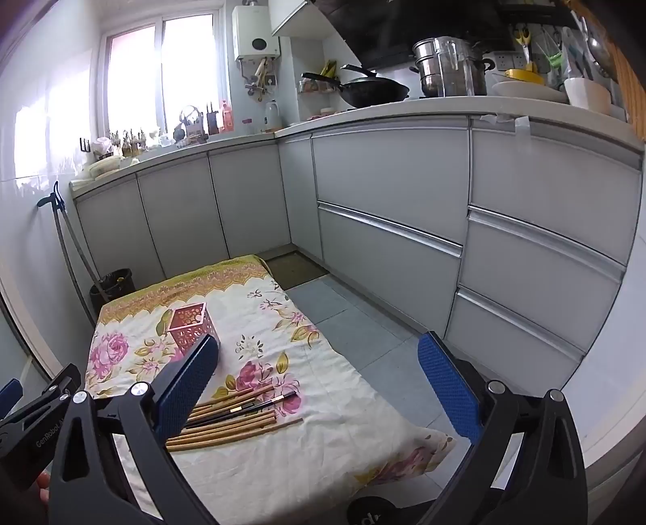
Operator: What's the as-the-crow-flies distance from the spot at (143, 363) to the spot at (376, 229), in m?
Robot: 0.811 m.
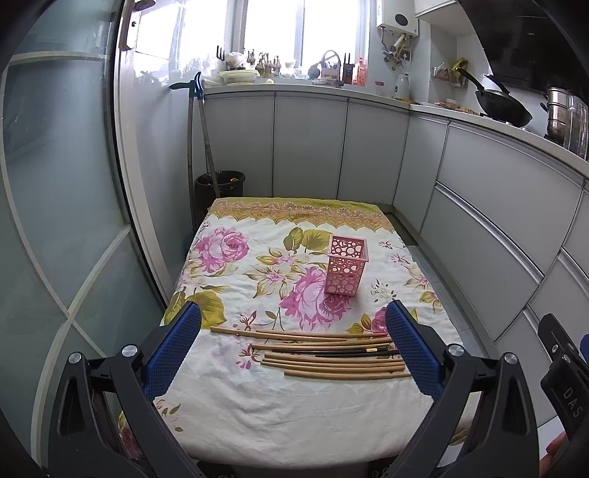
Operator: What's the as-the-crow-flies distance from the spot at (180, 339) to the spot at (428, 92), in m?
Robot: 1.878 m.
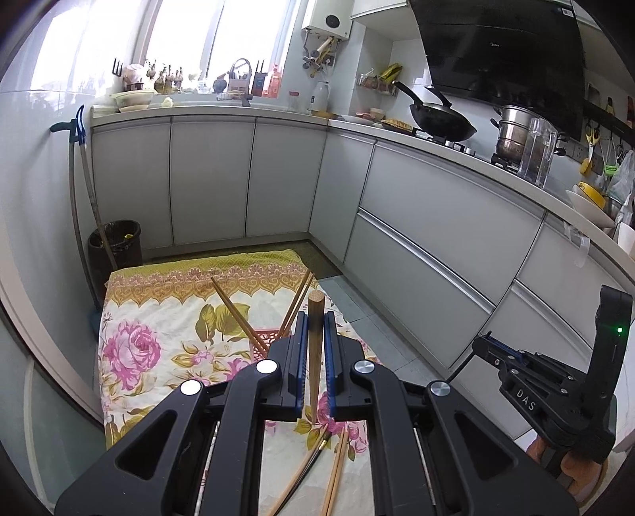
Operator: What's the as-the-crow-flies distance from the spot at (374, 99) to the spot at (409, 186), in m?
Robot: 1.045 m.
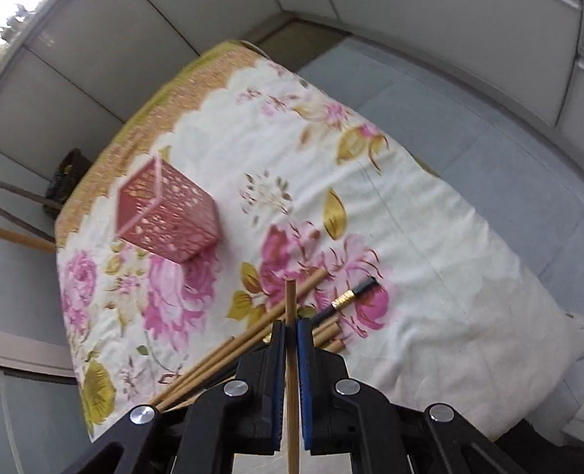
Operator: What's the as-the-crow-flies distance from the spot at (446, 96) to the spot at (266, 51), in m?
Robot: 0.755 m.
